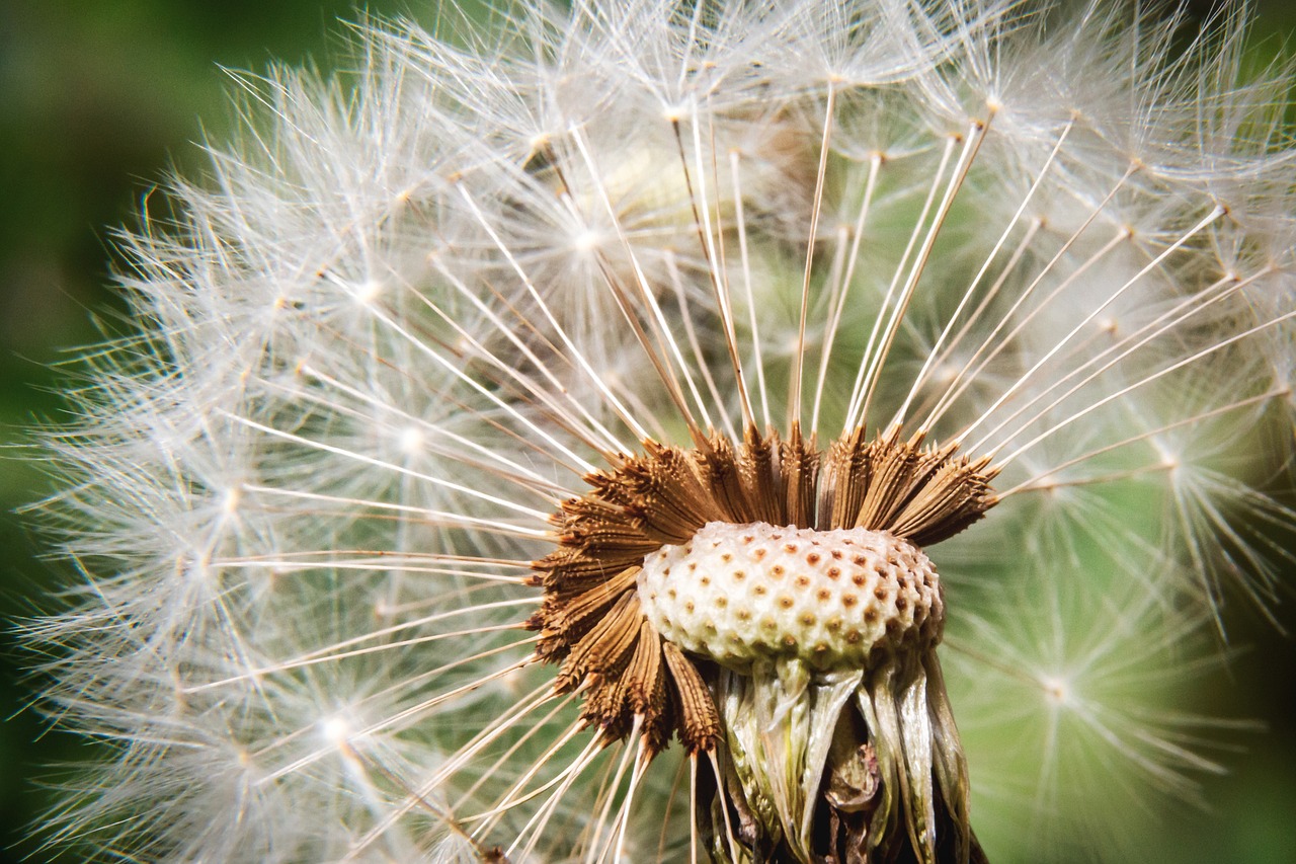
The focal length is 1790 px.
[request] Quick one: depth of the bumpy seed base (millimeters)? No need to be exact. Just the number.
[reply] 46
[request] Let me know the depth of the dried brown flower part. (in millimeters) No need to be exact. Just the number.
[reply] 48
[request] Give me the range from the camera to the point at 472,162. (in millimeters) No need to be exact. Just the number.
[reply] 55
